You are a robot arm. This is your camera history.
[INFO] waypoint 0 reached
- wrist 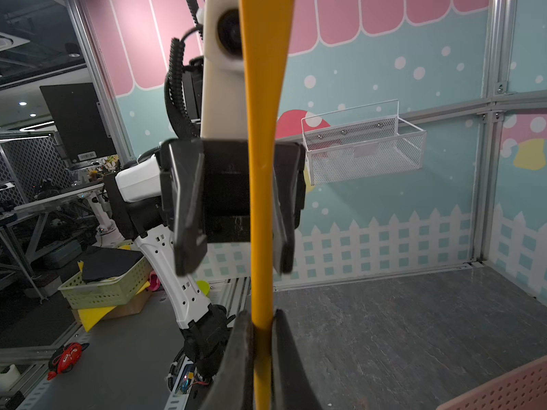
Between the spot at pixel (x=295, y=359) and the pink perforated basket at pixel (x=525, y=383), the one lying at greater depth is the pink perforated basket at pixel (x=525, y=383).
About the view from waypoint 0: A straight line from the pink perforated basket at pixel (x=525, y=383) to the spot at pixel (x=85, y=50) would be 111.3 cm long.
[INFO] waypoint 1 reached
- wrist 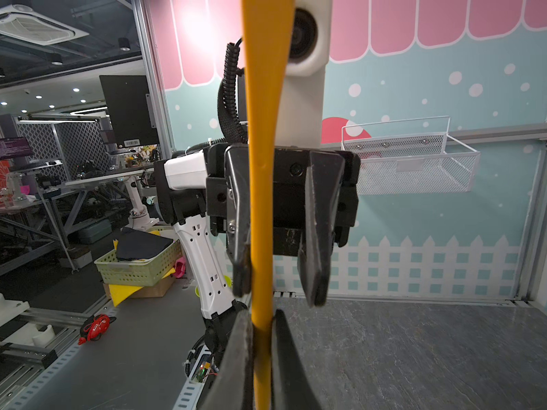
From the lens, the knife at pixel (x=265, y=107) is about 6.0 cm away.
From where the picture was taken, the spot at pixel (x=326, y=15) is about 10.9 cm away.
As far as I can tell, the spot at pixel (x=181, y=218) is 44.0 cm from the camera.
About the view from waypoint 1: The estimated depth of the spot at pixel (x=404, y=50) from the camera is 57.5 cm.
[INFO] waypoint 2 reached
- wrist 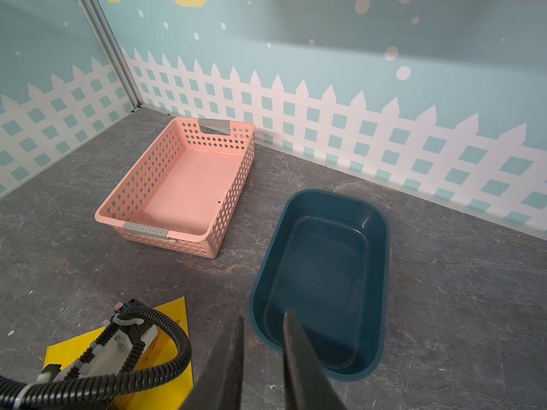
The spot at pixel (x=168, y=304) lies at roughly 36.4 cm from the camera.
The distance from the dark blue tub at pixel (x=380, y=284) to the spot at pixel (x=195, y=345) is 27.1 cm.
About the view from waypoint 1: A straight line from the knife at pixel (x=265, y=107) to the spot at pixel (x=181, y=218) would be 42.2 cm long.
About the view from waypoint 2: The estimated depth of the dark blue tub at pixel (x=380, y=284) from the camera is 32.2 cm.
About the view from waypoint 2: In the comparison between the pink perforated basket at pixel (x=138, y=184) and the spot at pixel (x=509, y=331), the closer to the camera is the spot at pixel (x=509, y=331).
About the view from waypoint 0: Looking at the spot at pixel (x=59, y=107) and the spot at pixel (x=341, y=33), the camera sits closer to the spot at pixel (x=341, y=33).
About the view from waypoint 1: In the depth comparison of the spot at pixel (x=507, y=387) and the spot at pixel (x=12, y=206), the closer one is the spot at pixel (x=507, y=387).
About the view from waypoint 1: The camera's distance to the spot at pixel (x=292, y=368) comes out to 6.7 cm.
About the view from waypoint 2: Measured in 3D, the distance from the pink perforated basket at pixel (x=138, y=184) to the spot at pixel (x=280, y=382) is 40.9 cm.
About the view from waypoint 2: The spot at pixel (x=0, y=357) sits 32.6 cm from the camera.
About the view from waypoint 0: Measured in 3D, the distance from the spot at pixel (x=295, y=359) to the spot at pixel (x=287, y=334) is 1.0 cm.
